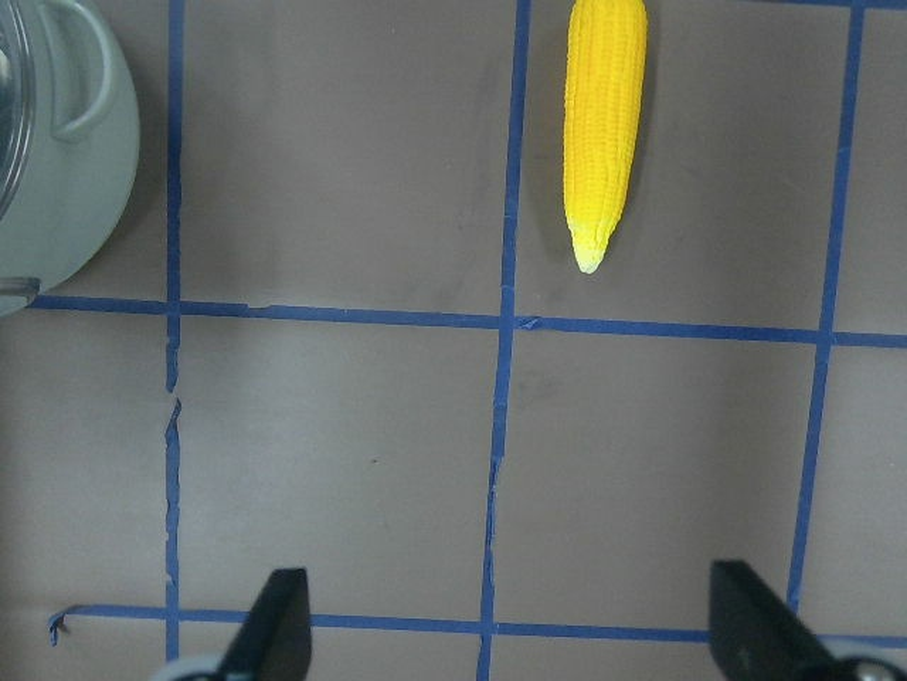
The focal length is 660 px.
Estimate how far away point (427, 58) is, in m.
0.46
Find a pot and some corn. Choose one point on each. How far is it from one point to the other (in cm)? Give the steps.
Pot: pixel (67, 92), depth: about 34.8 cm
Corn: pixel (605, 41), depth: about 41.8 cm
Gap across the image: about 30.8 cm
Depth gap = 41.8 - 34.8 = 7.0 cm
Straight-line distance = sqrt(gap across the image^2 + depth gap^2) = sqrt(30.8^2 + 7.0^2) = 31.6 cm
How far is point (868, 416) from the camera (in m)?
0.49
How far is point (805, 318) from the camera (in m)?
0.48
